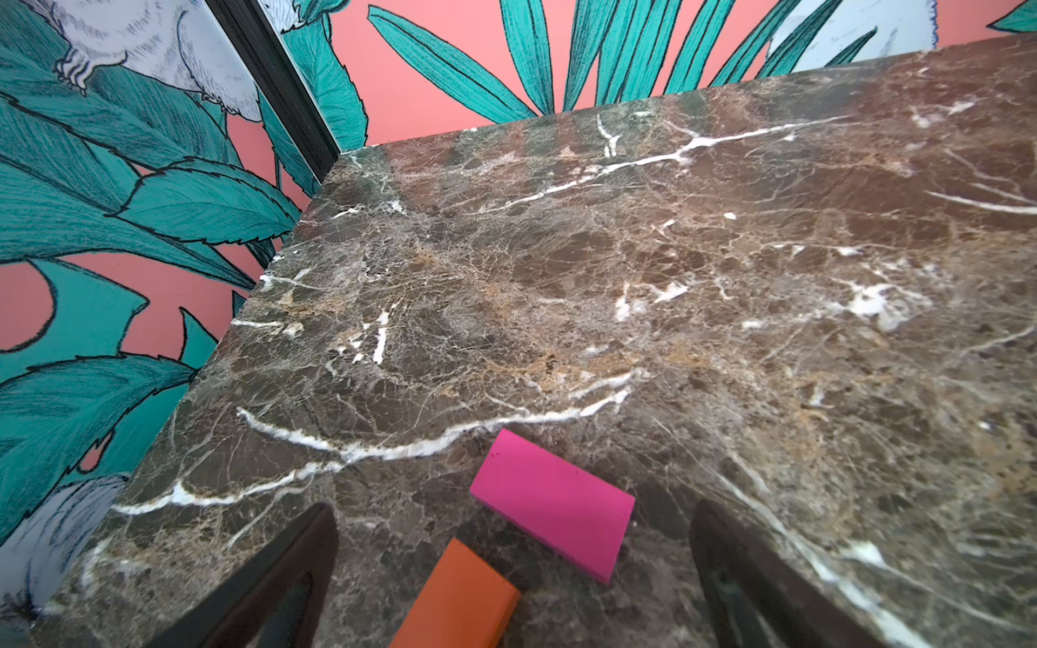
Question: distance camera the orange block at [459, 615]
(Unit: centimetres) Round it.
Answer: 13

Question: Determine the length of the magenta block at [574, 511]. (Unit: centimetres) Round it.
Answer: 6

